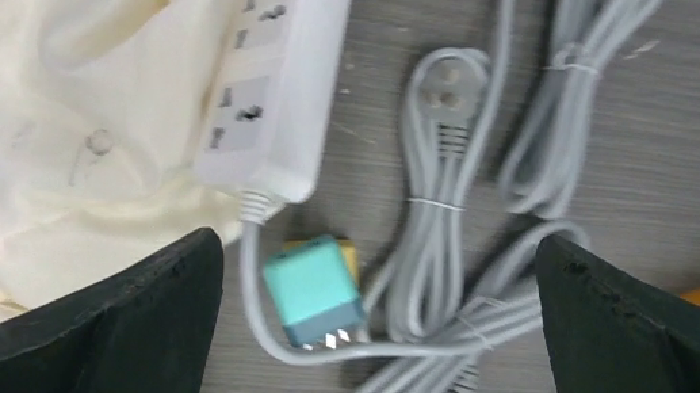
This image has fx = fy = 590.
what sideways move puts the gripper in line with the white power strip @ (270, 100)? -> Left: 4.7 centimeters.
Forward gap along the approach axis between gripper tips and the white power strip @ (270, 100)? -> 9.8 centimeters.
